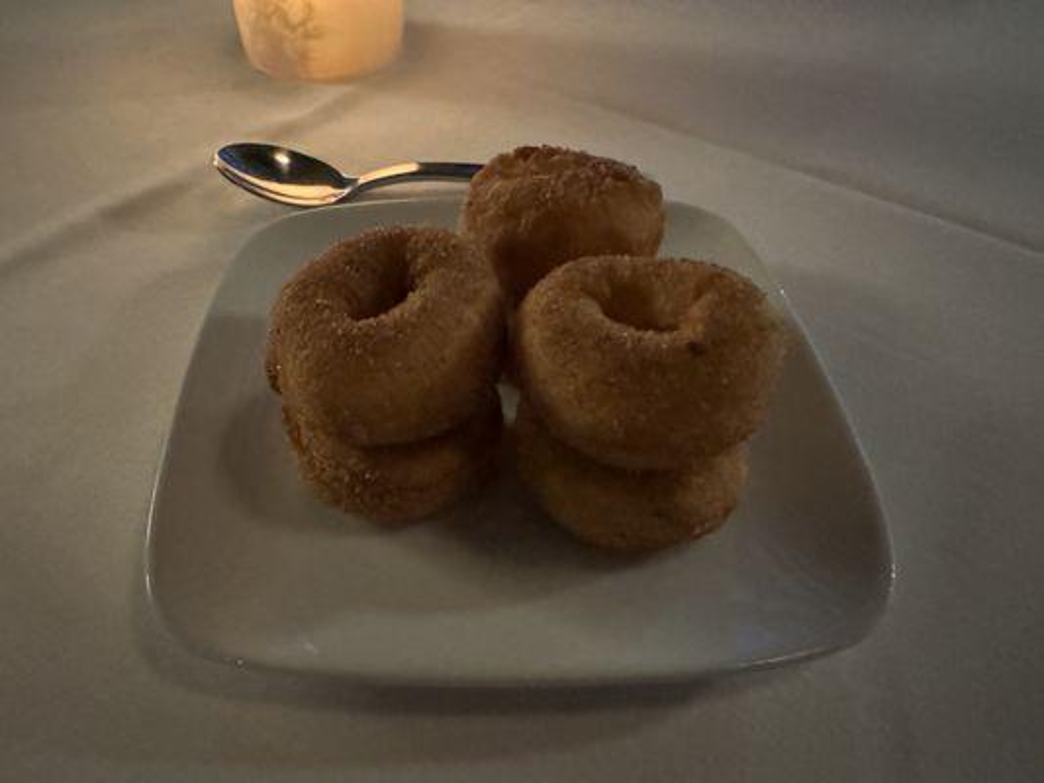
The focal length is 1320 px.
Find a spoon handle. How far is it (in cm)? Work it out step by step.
Position in the image: (414, 175)
Opposite edges: (345, 194), (480, 165)
Apparent span = sqrt((480 - 345)^2 + (194 - 165)^2) = 138 px
True span ≈ 5.1 cm
Depth = focal length * true span / apparent span = 1320 * 5.1 / 138 = 48.8 cm
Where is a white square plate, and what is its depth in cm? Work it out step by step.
Position in the image: (494, 541)
Opposite edges: (153, 500), (888, 564)
Apparent span = sqrt((888 - 153)^2 + (564 - 500)^2) = 738 px
True span ≈ 17.8 cm
Depth = focal length * true span / apparent span = 1320 * 17.8 / 738 = 31.8 cm
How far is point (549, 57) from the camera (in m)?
0.59
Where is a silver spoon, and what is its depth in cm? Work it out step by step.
Position in the image: (318, 175)
Opposite edges: (214, 165), (469, 179)
Apparent span = sqrt((469 - 214)^2 + (179 - 165)^2) = 255 px
True span ≈ 9.4 cm
Depth = focal length * true span / apparent span = 1320 * 9.4 / 255 = 48.7 cm
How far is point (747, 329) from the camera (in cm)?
31.6
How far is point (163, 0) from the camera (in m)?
0.63
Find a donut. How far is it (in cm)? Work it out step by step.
Position in the image: (647, 359)
Opposite edges: (516, 349), (778, 368)
Apparent span = sqrt((778 - 516)^2 + (368 - 349)^2) = 263 px
True span ≈ 6.3 cm
Depth = focal length * true span / apparent span = 1320 * 6.3 / 263 = 31.6 cm
